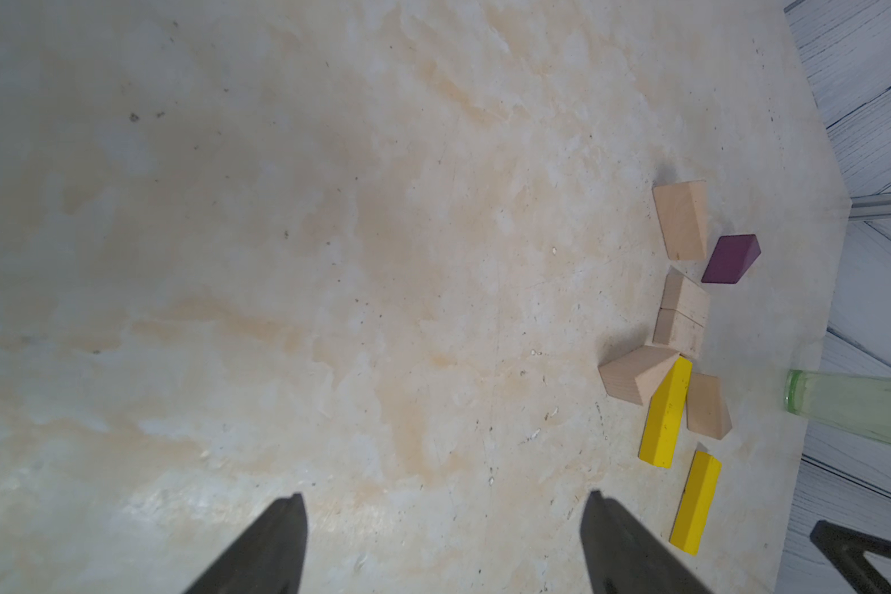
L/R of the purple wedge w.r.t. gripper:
right
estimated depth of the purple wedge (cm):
36.5
